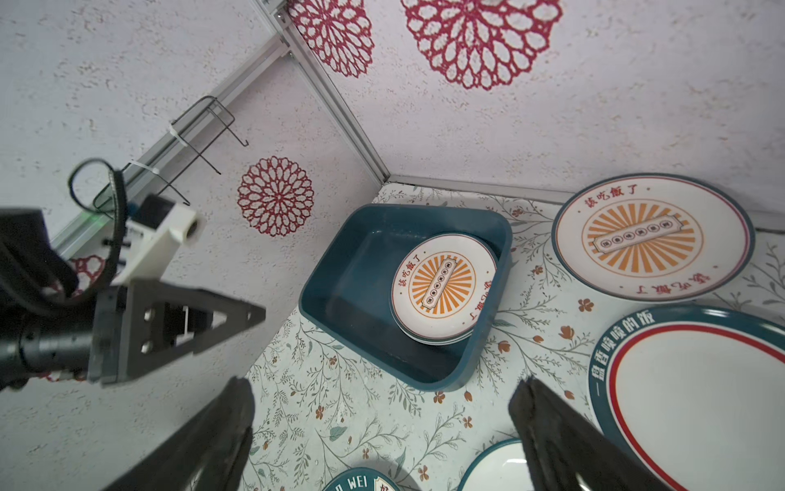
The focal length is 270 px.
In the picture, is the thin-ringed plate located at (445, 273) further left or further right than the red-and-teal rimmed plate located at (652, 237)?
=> left
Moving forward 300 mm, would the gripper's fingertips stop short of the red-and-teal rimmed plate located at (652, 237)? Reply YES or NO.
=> NO
